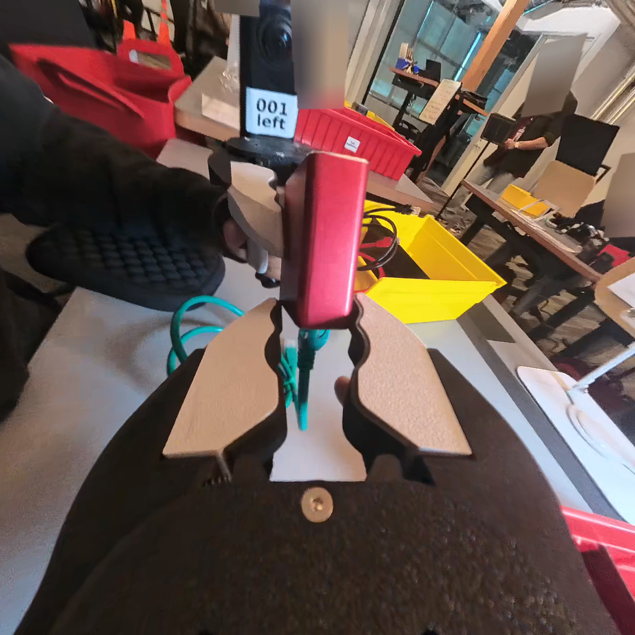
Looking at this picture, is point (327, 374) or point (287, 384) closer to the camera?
point (287, 384)

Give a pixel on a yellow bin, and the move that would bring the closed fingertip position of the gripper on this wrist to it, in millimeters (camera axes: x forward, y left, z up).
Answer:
[429,285], offset (200, -146, 33)

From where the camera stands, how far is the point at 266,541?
4.5 cm

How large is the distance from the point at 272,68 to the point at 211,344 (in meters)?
0.199

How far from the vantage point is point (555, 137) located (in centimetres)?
268.2

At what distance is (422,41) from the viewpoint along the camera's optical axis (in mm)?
4820

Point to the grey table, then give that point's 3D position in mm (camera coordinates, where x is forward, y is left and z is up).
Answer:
(86, 378), at (215, 187, -49)

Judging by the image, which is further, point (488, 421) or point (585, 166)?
point (585, 166)

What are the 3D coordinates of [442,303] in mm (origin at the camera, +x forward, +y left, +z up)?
(410, -192, 22)

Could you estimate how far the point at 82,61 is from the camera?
2.295 feet

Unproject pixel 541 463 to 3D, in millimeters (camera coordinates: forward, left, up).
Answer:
(331, -279, -182)

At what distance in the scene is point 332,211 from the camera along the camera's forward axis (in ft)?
0.323

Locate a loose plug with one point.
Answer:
[290, 350]

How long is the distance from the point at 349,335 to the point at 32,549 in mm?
315

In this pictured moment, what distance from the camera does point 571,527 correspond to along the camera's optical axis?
0.177 metres

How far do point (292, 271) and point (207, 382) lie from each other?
0.056 meters

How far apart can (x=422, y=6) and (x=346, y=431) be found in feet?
23.507

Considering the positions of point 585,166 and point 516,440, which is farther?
point 585,166

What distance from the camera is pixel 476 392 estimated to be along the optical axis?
7.7 centimetres

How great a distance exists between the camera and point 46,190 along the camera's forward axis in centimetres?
25.9
